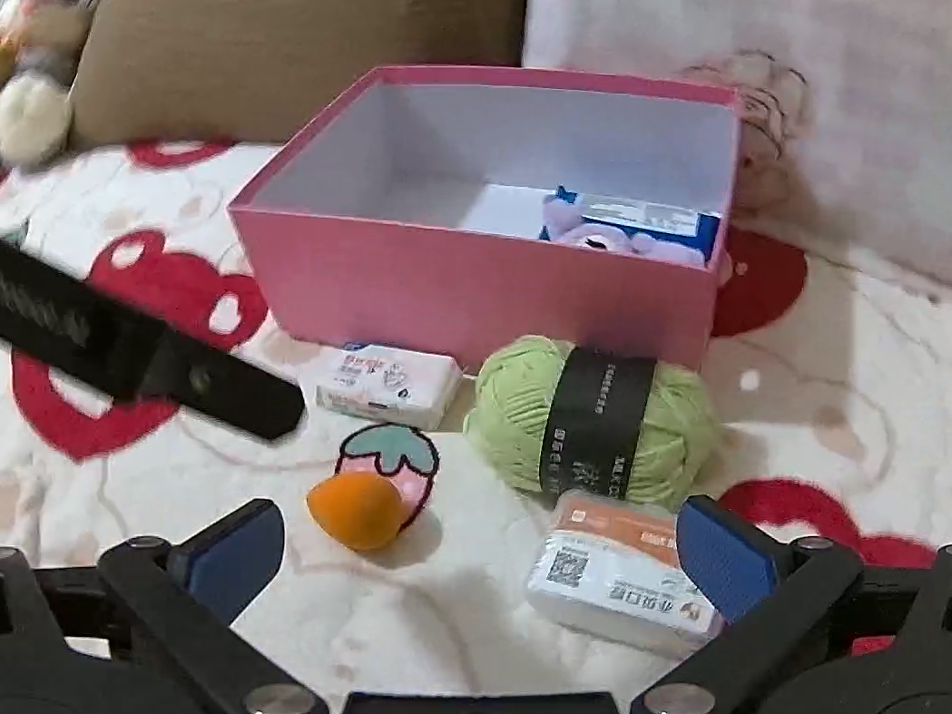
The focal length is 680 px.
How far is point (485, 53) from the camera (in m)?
0.514
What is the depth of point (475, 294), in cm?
35.3
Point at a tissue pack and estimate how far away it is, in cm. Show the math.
Location: (386, 384)
Edge pixels: (382, 422), (394, 348)
Apparent size = √((394 − 382)² + (422 − 348)²) = 75 px
Actual size ≈ 4.5 cm
Depth = focal length × actual size ÷ apparent size = 680 × 4.5 ÷ 75 = 40.8 cm
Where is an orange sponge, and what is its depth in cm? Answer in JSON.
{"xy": [363, 511], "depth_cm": 31.1}
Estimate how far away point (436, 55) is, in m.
0.512
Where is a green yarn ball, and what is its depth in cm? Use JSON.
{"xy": [594, 420], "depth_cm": 29.6}
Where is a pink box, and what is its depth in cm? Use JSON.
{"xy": [485, 279], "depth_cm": 34.3}
